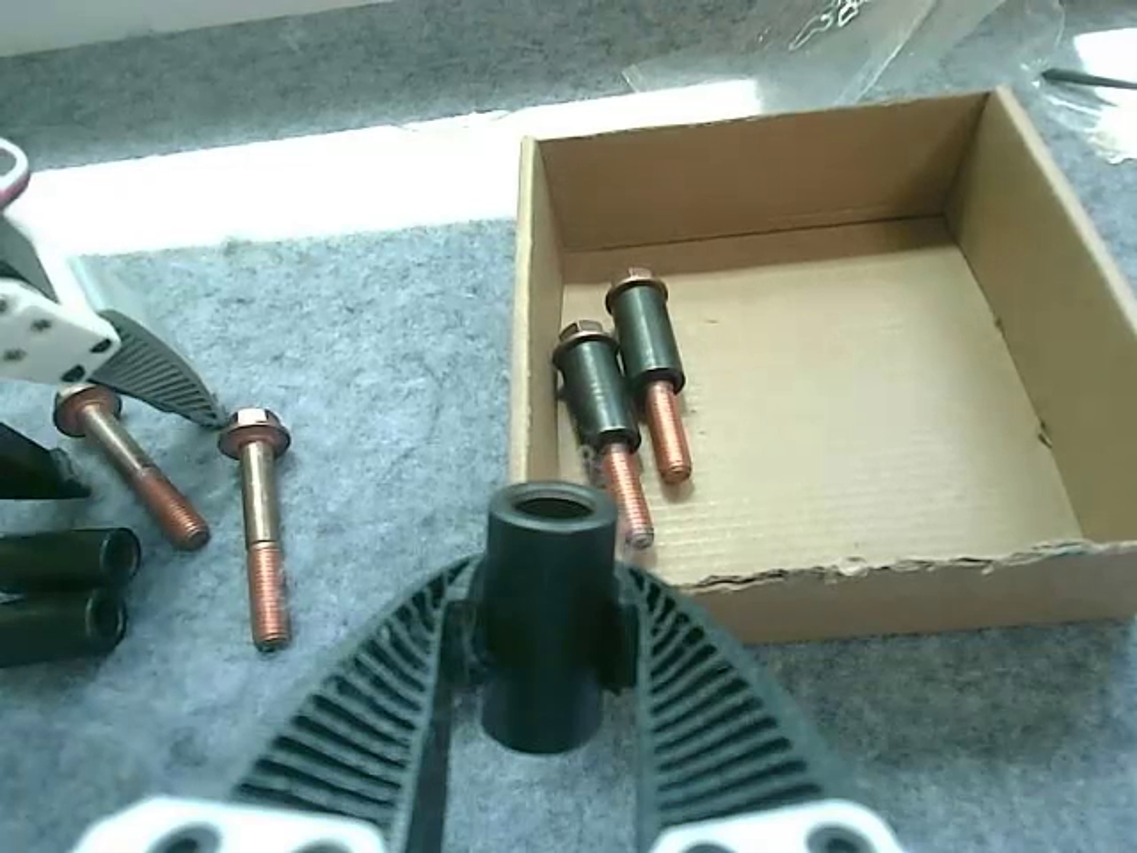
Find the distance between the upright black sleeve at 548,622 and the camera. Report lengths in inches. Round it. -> It's roughly 5 in from the lens.
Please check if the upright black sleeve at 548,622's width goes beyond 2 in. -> no
